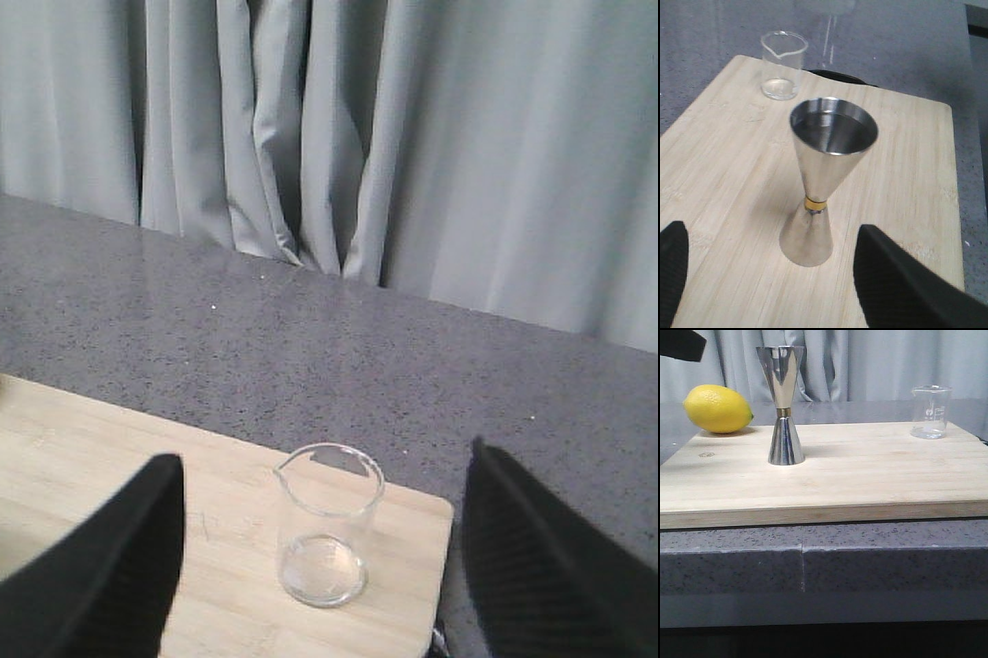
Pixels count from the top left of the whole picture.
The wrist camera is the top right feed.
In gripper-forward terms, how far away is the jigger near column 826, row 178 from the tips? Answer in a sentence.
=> The forward distance from the fingertips along the approach axis to the jigger near column 826, row 178 is 69 mm.
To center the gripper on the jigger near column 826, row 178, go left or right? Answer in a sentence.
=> To grasp the jigger near column 826, row 178, the jaws have to slide right.
